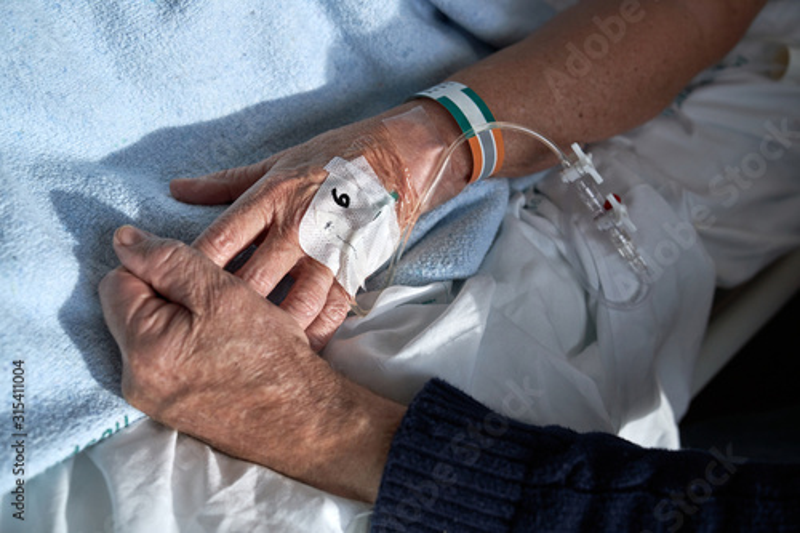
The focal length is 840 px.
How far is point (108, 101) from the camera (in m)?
0.49
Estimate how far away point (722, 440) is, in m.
0.62
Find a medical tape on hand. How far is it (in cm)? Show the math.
Location: (351, 223)
Edges: (351, 295), (352, 160)
Span in pixels = sqrt((352 - 351)**2 + (295 - 160)**2) = 135 px
Real span ~ 7.5 cm
Distance from the camera = focal length * real span / span in pixels = 840 * 7.5 / 135 = 46.7 cm
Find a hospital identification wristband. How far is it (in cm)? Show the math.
Location: (471, 124)
Edges: (445, 82), (498, 170)
Span in pixels = sqrt((498 - 445)**2 + (170 - 82)**2) = 103 px
Real span ~ 6.4 cm
Distance from the camera = focal length * real span / span in pixels = 840 * 6.4 / 103 = 52.2 cm
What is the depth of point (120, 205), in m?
0.46
